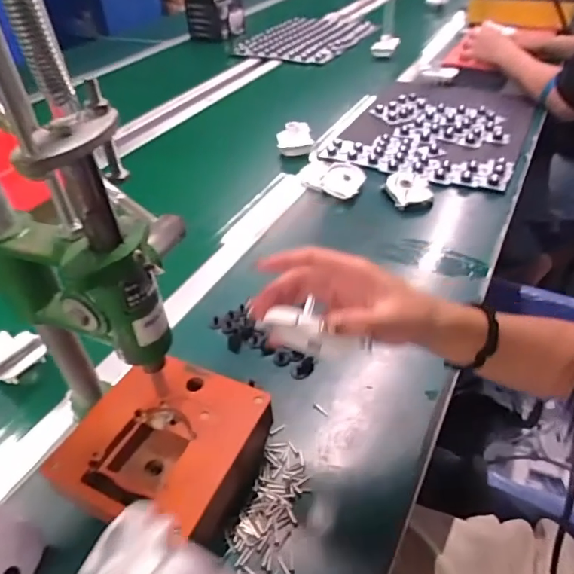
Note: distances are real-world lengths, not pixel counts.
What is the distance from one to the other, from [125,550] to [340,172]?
695 mm

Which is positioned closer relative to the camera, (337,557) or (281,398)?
(337,557)

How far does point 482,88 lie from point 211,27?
100.8cm

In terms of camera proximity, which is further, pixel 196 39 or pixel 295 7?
pixel 295 7

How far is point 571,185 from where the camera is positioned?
3.623 ft

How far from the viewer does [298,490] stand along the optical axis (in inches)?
17.36

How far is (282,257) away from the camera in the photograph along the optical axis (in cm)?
36.0

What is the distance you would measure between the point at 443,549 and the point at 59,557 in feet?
1.268

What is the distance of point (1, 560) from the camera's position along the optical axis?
379mm

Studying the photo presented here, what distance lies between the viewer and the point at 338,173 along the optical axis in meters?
0.823

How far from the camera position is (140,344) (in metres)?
0.340

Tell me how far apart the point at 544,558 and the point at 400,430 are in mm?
204

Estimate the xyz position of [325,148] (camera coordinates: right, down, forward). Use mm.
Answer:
(77, -274, 924)

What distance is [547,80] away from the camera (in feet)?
3.630

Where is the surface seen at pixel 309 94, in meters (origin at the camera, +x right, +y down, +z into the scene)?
(0.070, -0.587, 1.428)

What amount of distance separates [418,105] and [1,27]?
38.56 inches

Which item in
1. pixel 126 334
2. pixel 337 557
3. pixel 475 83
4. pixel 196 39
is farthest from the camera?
pixel 196 39

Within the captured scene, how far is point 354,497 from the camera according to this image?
1.738 feet

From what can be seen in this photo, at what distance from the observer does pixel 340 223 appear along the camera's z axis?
0.769 metres

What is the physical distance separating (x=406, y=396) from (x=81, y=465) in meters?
0.331

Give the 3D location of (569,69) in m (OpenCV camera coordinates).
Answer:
(0.577, -0.443, 0.954)

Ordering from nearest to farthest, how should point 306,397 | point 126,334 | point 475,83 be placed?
point 126,334 → point 306,397 → point 475,83

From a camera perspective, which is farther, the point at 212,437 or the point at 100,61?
the point at 100,61
